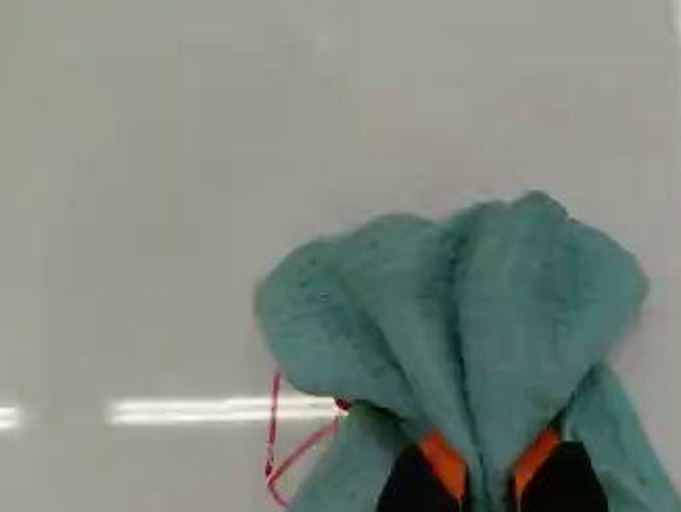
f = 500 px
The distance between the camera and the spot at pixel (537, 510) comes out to 0.117 metres.
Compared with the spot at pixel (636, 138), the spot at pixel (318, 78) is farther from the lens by 0.061 metres.
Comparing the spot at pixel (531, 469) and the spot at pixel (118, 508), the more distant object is the spot at pixel (118, 508).
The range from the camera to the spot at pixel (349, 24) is 0.305 metres.
